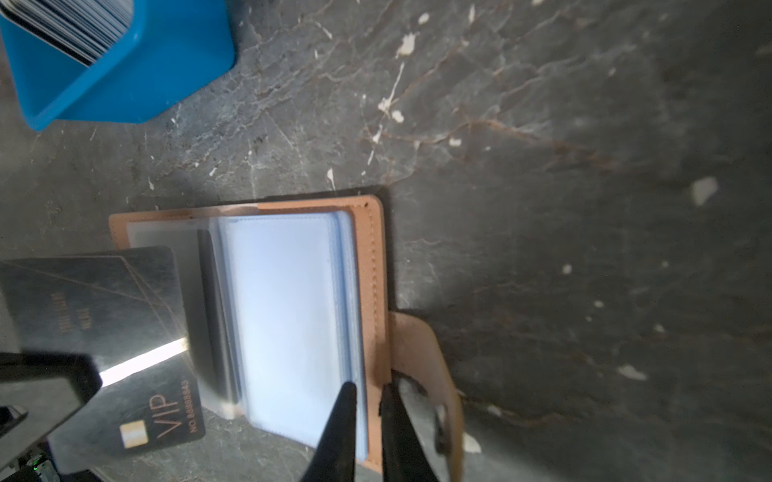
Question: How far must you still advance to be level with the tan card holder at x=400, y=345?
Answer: about 1.2 cm

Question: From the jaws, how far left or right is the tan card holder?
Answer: right: 1.3 cm

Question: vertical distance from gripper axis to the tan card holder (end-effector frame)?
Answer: up: 1.0 cm

